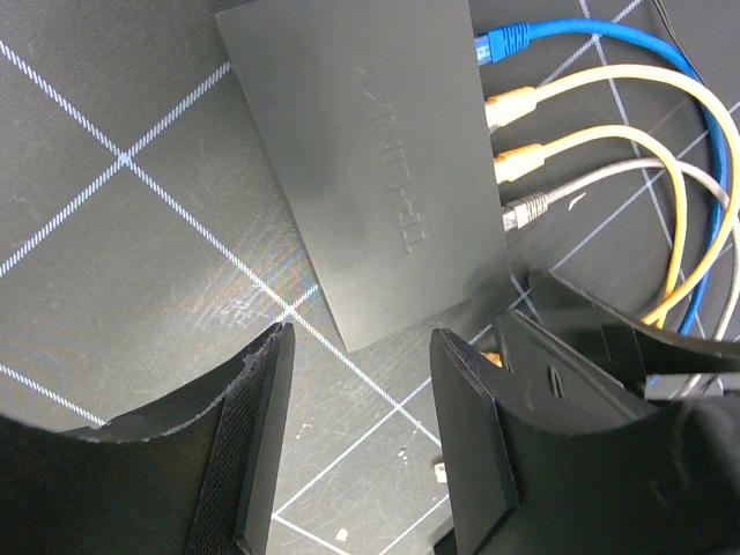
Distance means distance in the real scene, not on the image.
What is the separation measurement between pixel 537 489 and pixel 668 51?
0.919 feet

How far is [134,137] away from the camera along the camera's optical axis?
0.611 feet

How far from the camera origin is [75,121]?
0.177 meters

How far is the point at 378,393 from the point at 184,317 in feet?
0.412

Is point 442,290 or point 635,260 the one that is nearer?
point 442,290

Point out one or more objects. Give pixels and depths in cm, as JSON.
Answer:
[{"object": "gridded mat", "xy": [104, 266], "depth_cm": 20.2}]

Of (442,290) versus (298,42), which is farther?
(442,290)

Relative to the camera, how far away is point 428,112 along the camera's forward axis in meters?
0.199

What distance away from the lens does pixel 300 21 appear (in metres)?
0.170

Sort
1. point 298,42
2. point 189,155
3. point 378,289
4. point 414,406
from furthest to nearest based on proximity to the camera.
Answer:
point 414,406 → point 378,289 → point 189,155 → point 298,42

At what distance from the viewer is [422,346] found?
0.922 feet

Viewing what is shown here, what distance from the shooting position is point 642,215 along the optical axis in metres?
0.301

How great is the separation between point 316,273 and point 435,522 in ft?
0.829

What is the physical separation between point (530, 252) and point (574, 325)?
0.170ft

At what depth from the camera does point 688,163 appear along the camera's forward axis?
289 millimetres

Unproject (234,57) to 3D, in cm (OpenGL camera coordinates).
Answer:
(-5.1, 8.3, -16.8)

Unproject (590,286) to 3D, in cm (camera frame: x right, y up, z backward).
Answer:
(15.0, -0.4, -31.0)

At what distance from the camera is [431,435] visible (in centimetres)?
31.5
